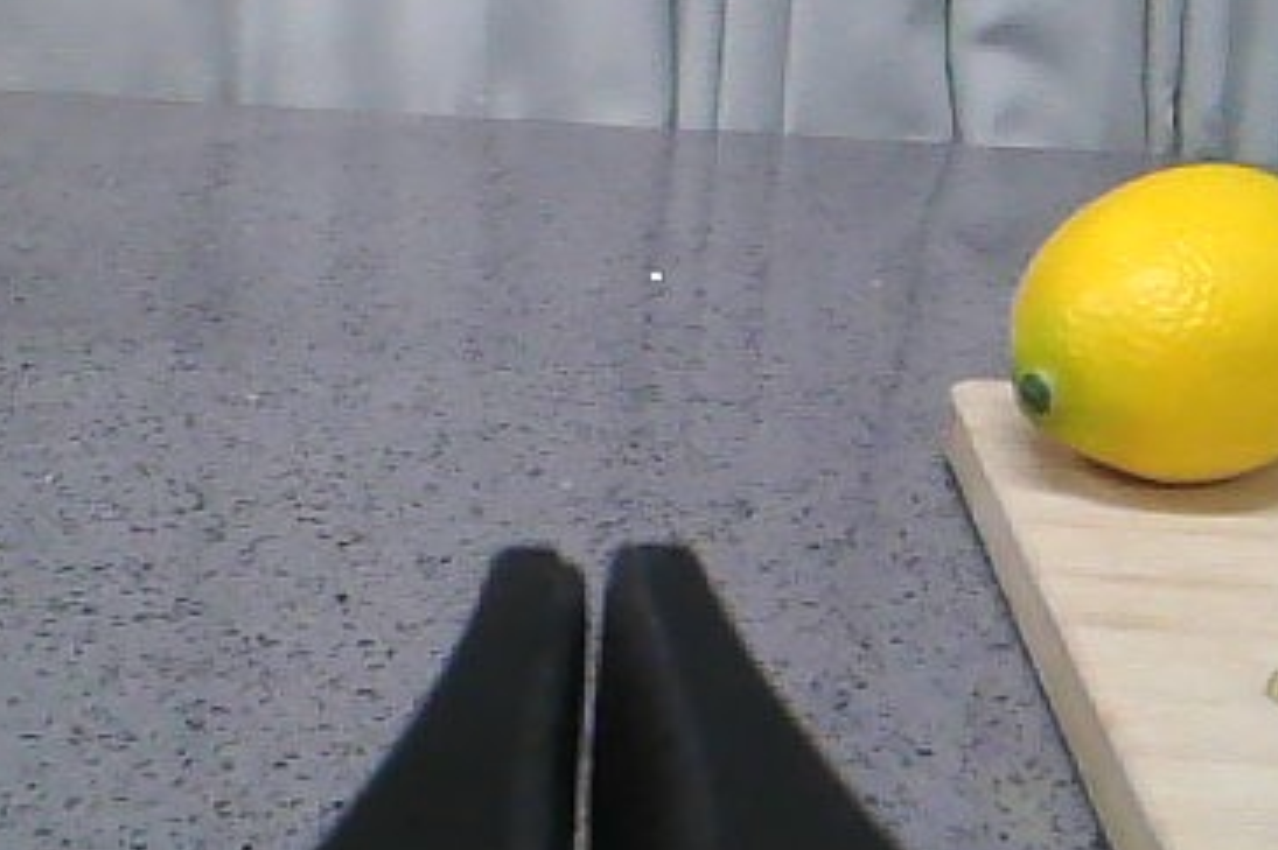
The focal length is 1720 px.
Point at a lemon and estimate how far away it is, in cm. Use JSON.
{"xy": [1195, 316], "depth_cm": 35.0}
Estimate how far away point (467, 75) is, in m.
0.74
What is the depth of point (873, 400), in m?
0.46
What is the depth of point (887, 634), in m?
0.34
